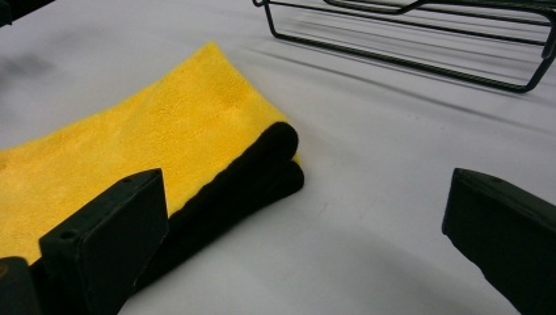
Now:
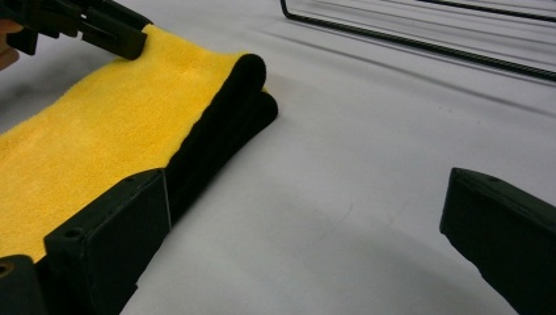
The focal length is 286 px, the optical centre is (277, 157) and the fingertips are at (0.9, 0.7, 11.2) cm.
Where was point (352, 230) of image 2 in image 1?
[325, 225]
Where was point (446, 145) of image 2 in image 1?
[414, 149]
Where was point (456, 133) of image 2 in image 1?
[423, 138]
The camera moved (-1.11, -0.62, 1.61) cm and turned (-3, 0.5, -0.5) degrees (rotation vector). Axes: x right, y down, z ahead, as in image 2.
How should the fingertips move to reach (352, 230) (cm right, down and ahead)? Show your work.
In image 1: (325, 225)
Lens distortion: small
With the camera's turn undone = (325, 225) rotated by (3, -0.5, 0.5) degrees = (321, 210)
Disparity in x = 321 − 352 = -31 px
Pixels from centre = 321 − 277 = 44 px
Depth = (focal length × move right − pixels from centre × move ahead) / disparity = (286 × (-1.11) − 44 × 1.61) / (-31) = (-317.46 − 70.84) / (-31) = -388.3 / (-31) = 12.5 cm
Right of the camera = (x − centre x) × depth / focal length = (352 − 277) × 12.5 / 286 = 3.3 cm
Down from the camera = (y − centre y) × depth / focal length = (230 − 157) × 12.5 / 286 = 3.2 cm
From the fingertips = (right, down, depth) − fingertips = (3.3, 3.2, 12.5) − (0.9, 0.7, 11.2) = (2.4, 2.5, 1.3) cm
Between the fingers? no
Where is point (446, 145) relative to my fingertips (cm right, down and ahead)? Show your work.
In image 1: (414, 149)
Lens distortion: small
With the camera's turn undone = (414, 149) rotated by (3, -0.5, 0.5) degrees = (411, 135)
Disparity in x = 411 − 446 = -35 px
Pixels from centre = 411 − 277 = 134 px
Depth = (focal length × move right − pixels from centre × move ahead) / disparity = (286 × (-1.11) − 134 × 1.61) / (-35) = (-317.46 − 215.74) / (-35) = -533.2 / (-35) = 15.2 cm
Right of the camera = (x − centre x) × depth / focal length = (446 − 277) × 15.2 / 286 = 9.0 cm
Down from the camera = (y − centre y) × depth / focal length = (145 − 157) × 15.2 / 286 = -0.6 cm
From the fingertips = (right, down, depth) − fingertips = (9.0, -0.6, 15.2) − (0.9, 0.7, 11.2) = (8.1, -1.3, 4.0) cm
Between the fingers? no
